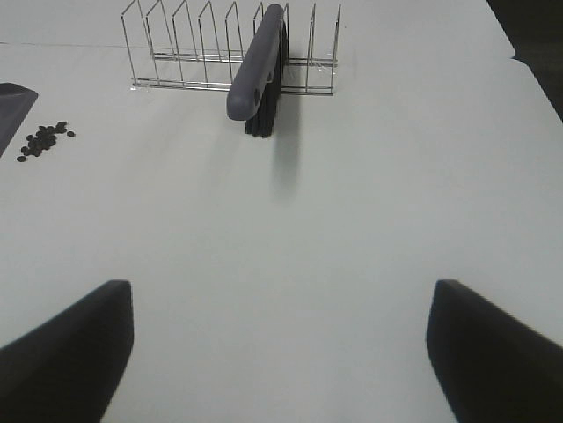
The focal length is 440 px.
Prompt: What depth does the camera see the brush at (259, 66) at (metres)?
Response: 0.461 m.

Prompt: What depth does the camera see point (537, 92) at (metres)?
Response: 0.631 m.

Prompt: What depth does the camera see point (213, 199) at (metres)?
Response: 0.492 m.

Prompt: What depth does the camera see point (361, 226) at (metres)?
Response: 0.462 m.

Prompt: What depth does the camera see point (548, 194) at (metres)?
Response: 0.490 m.

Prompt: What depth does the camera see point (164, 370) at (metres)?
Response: 0.361 m.

